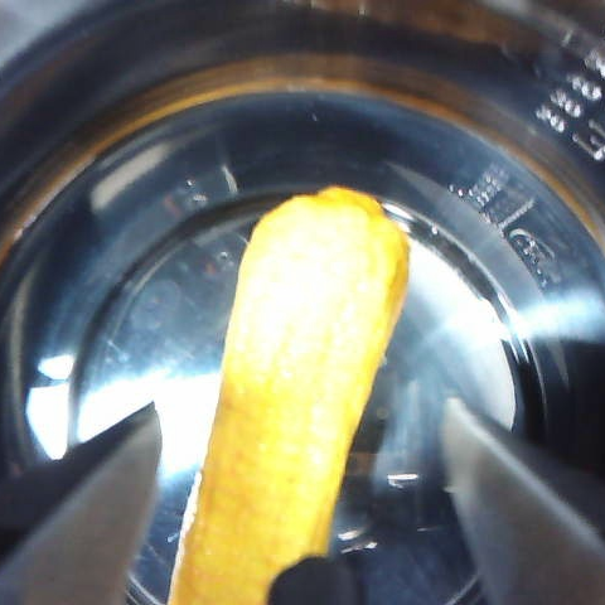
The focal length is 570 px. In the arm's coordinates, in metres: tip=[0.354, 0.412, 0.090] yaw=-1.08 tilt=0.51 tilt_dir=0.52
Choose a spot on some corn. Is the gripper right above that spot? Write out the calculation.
Corn: pixel (310, 417)
Spot straight below the gripper: (305, 410)
Gap right in the image ≈ 0.001 m
Gap up in the image ≈ 0.000 m
Image right, in the arm's axes = (cos(yaw), sin(yaw)) = (cos(-1.08), sin(-1.08)) = (0.471, -0.882)
Image up, in the arm's axes = (-sin(yaw), cos(yaw)) = (0.882, 0.471)
Move = gap right · image right + gap up · image up = 0.001 · (0.471, -0.882) + 0.000 · (0.882, 0.471) = (0.000, -0.001) m
New position = tip + move = (0.354, 0.412) + (0.000, -0.001) = (0.354, 0.411) m
Distance to move = √(0.000² + (-0.001)²) = 0.001 m
Lined up (within 0.02 m)? 0.001 < 0.02, so yes
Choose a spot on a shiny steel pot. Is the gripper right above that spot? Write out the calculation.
Shiny steel pot: pixel (18, 151)
Spot straight below the gripper: (305, 410)
Gap right in the image ≈ -0.066 m
Gap up in the image ≈ 0.057 m
Image right, in the arm's axes = (cos(yaw), sin(yaw)) = (cos(-1.08), sin(-1.08)) = (0.471, -0.882)
Image up, in the arm's axes = (-sin(yaw), cos(yaw)) = (0.882, 0.471)
Move = gap right · image right + gap up · image up = -0.066 · (0.471, -0.882) + 0.057 · (0.882, 0.471) = (0.019, 0.085) m
New position = tip + move = (0.354, 0.412) + (0.019, 0.085) = (0.373, 0.497) m
Distance to move = √(0.019² + 0.085²) = 0.087 m
Lined up (within 0.02 m)? 0.087 ≥ 0.02, so no
